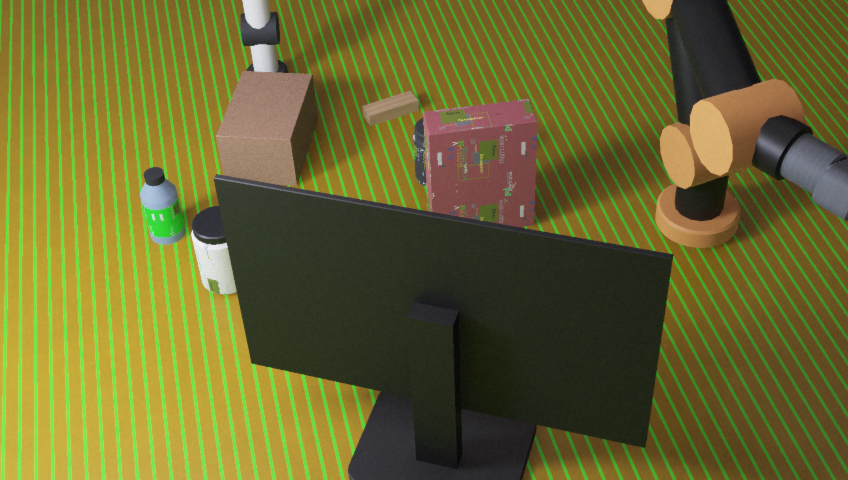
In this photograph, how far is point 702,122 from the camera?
1.50 m

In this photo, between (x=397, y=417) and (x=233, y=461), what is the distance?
22.3 centimetres

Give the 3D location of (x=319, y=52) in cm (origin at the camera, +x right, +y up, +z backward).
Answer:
(-19.5, 35.0, -226.7)

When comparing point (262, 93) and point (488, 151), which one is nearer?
point (488, 151)

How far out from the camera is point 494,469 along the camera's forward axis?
5.094 feet

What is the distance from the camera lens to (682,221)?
6.041 ft

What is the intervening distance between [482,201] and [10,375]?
730mm

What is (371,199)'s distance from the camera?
195.8cm

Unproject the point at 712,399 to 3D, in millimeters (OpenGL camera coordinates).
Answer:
(389, -215, -1635)

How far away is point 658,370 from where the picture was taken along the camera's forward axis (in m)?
1.68

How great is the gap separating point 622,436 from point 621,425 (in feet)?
0.07

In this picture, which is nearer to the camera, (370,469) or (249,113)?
(370,469)

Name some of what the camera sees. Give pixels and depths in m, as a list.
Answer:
- bottle [162,208]: 1.848 m

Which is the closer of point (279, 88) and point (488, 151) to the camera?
point (488, 151)

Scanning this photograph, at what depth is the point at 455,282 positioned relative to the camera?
1359mm

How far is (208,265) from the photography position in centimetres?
176.9

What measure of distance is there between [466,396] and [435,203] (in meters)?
0.42

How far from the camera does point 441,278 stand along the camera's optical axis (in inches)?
53.59
